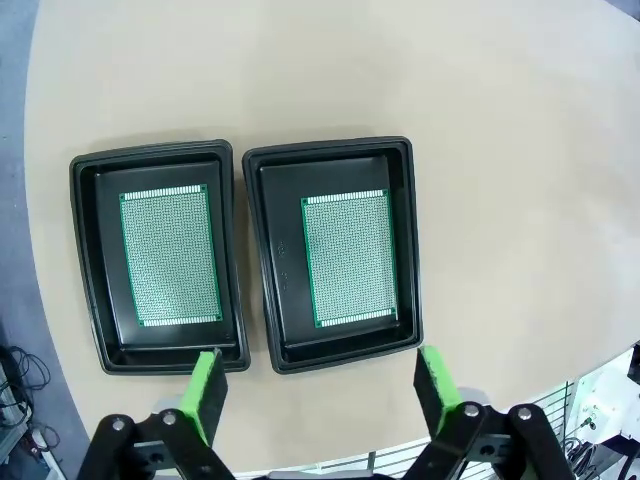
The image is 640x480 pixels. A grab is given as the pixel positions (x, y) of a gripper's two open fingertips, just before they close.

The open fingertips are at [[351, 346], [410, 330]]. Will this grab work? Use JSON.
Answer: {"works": false, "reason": "too_narrow"}

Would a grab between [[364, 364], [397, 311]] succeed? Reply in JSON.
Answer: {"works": false, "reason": "finger_hits_object"}

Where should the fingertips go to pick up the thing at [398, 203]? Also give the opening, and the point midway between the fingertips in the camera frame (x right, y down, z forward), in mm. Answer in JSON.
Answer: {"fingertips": [[382, 271], [424, 269]], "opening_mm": 43, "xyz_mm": [77, 24, 329]}

